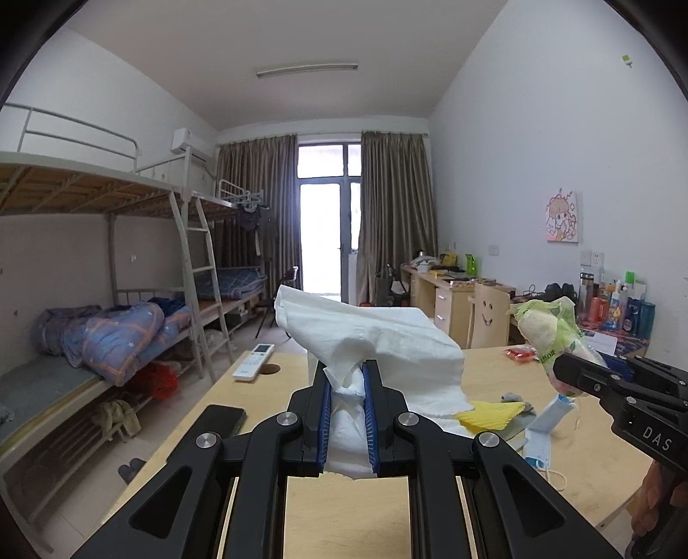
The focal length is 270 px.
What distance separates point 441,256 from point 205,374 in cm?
278.2

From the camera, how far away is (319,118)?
3460 millimetres

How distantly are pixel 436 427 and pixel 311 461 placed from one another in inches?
1.57

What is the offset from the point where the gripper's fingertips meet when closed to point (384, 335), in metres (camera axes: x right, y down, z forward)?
(0.020, -0.017, 0.001)

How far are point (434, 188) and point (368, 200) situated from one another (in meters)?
1.015

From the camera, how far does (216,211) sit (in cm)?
263.0

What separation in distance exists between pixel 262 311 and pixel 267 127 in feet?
9.546

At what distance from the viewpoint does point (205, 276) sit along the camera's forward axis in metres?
3.240

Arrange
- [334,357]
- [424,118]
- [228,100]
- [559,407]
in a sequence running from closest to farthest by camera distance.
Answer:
[334,357] < [559,407] < [228,100] < [424,118]

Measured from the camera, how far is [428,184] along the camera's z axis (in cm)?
351.3

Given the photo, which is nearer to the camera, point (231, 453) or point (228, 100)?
point (231, 453)

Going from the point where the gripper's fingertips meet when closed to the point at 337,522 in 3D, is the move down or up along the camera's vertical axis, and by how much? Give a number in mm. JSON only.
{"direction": "down", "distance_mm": 203}

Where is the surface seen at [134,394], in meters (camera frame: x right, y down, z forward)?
(-1.394, 0.630, 1.249)

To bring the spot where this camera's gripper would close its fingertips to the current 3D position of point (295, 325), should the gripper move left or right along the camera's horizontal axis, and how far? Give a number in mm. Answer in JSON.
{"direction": "left", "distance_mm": 23}

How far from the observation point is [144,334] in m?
1.094

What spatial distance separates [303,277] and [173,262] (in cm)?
193.0

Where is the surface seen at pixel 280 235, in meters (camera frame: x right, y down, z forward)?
(-0.948, -0.924, 3.693)

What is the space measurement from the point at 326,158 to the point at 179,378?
354.9 centimetres

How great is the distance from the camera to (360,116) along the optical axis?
3409 millimetres

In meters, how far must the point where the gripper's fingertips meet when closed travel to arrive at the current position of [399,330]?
0.035

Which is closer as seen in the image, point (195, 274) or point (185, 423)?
point (185, 423)

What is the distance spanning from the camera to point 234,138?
11.355 ft

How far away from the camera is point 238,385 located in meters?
0.500

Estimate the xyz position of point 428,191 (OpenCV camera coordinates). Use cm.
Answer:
(121.7, -159.0, 352.7)

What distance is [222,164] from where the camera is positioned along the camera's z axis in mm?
3513

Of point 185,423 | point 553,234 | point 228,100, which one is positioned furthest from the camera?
point 228,100

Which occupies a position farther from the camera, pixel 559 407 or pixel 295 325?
pixel 559 407
